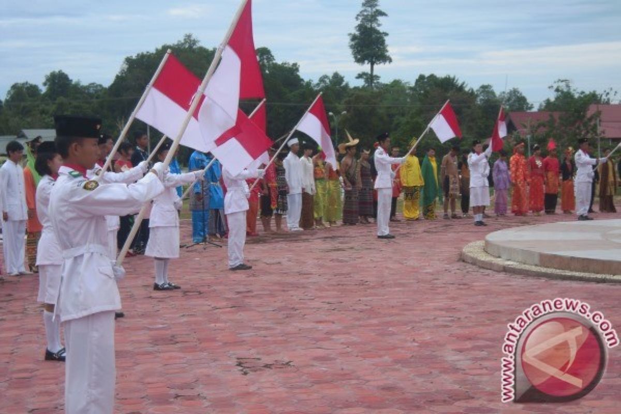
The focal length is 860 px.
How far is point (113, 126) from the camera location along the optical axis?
72.2 m

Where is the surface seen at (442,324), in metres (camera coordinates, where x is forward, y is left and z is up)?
(8.47, -1.29, -1.15)

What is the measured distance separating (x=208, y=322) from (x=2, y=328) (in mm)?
2144

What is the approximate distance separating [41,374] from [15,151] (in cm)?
652

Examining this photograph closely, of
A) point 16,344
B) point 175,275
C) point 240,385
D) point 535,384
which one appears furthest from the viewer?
point 175,275

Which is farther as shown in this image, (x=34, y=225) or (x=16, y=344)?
(x=34, y=225)

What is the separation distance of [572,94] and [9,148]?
36740 millimetres

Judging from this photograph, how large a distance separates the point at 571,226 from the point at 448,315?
25.9ft

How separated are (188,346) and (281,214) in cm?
1236

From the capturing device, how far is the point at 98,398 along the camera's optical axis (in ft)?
15.8

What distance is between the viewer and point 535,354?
4648mm

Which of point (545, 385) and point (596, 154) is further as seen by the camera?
point (596, 154)

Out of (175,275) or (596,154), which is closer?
(175,275)

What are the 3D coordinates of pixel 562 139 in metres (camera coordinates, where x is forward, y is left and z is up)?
(41.69, -12.15, 3.23)

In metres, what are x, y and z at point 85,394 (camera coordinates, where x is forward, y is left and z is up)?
(4.82, 1.25, -1.05)

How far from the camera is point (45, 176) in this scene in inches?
299

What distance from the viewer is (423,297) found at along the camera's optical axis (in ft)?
32.9

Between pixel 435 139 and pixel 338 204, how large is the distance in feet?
95.9

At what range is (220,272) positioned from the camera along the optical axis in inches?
505

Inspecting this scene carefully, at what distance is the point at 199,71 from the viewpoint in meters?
69.4

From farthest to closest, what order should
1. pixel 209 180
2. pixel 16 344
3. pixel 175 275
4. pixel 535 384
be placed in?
pixel 209 180 > pixel 175 275 > pixel 16 344 > pixel 535 384

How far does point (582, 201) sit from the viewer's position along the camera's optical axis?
20.8 metres

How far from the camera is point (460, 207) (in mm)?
27047
